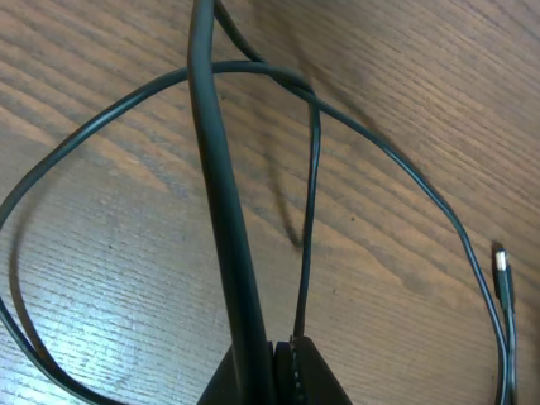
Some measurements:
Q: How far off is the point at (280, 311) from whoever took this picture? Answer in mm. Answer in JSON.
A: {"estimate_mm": 248}
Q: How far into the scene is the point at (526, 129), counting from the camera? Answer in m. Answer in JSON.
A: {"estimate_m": 0.288}
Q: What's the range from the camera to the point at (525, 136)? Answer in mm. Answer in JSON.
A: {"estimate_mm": 288}
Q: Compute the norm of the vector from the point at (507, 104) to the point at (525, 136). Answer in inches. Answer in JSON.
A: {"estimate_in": 1.0}
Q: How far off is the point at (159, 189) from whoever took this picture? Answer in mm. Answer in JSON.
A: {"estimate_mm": 231}
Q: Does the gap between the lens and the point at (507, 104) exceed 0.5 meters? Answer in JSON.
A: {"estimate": false}
